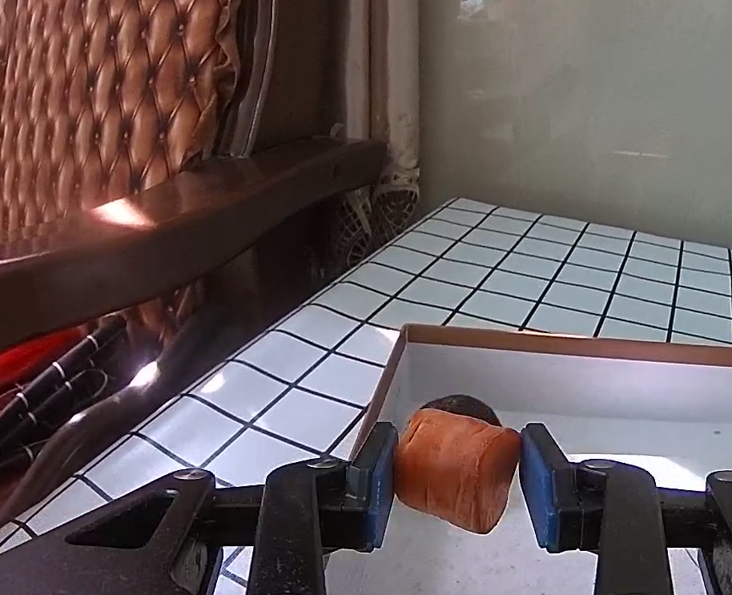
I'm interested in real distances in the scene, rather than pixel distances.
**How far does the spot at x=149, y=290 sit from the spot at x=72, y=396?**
Measured point to point, the spot at x=72, y=396 and the spot at x=149, y=290 are 8.2 inches apart.

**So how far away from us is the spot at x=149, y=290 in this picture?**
The range from the camera to the spot at x=149, y=290 is 14.0 inches.

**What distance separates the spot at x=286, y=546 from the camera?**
The distance from the camera to the spot at x=286, y=546 is 3.0 inches.

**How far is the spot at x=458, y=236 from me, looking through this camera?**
The distance between the camera and the spot at x=458, y=236 comes out to 20.3 inches.

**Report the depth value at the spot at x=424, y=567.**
The camera is separated from the spot at x=424, y=567 by 8.2 inches.

